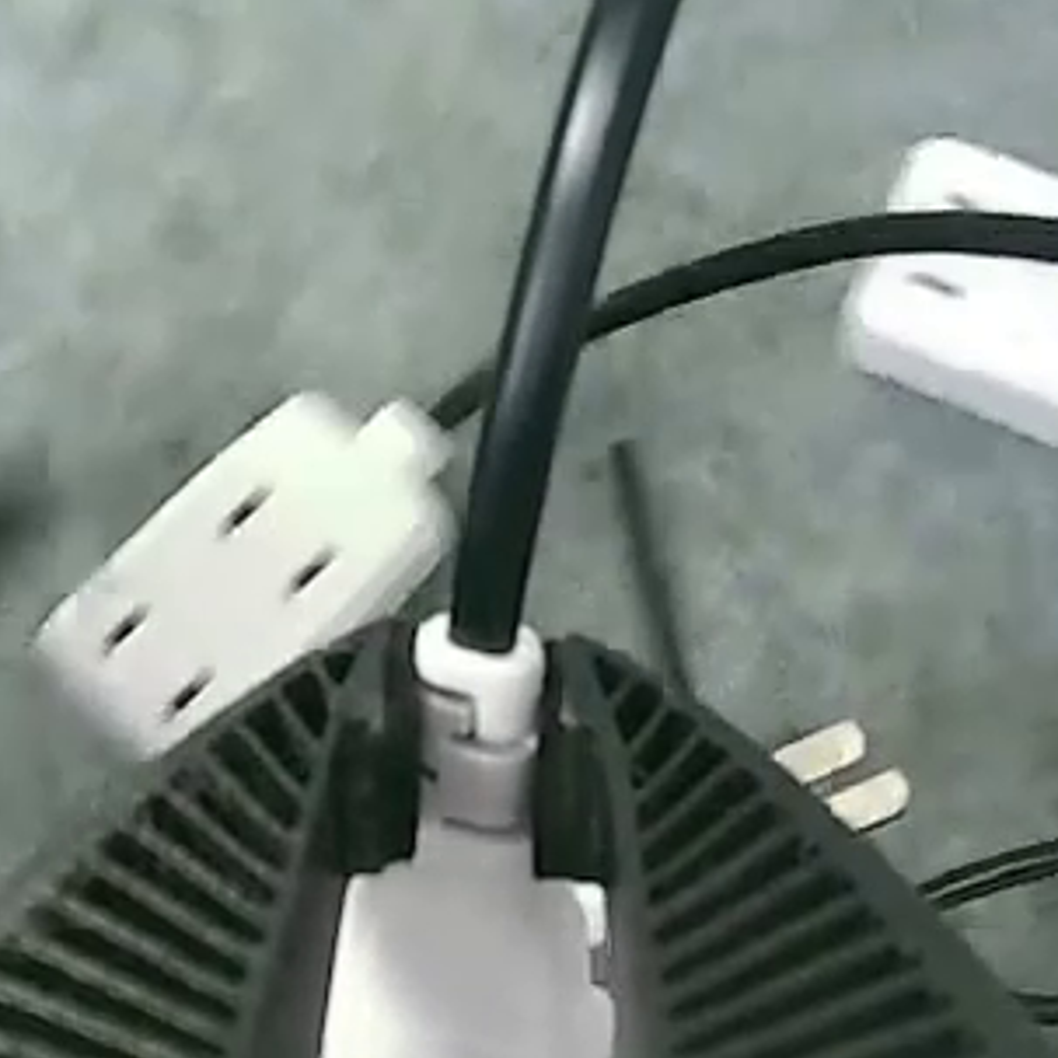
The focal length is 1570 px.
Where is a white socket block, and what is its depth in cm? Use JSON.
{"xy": [256, 570], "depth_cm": 19.7}
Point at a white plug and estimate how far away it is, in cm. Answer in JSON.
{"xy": [455, 989], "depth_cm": 13.7}
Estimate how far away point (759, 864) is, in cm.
9.9
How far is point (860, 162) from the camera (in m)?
0.228
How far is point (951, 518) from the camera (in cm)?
21.4
